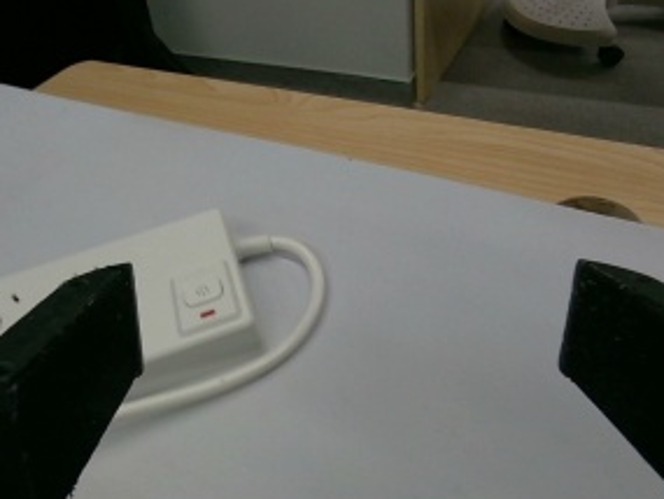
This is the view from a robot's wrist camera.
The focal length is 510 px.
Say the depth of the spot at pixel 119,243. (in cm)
Along the camera's viewing axis, the spot at pixel 119,243 is 26.9 cm out.
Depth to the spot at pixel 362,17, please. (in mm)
The distance from the camera to the spot at pixel 362,17 is 1351 mm.
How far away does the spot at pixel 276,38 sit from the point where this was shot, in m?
The spot at pixel 276,38 sits 1.509 m from the camera.
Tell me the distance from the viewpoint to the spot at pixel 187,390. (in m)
From the viewpoint of this photo, the spot at pixel 187,390 is 0.220 m away.
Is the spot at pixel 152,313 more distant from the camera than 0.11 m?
yes
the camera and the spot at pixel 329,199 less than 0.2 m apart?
no
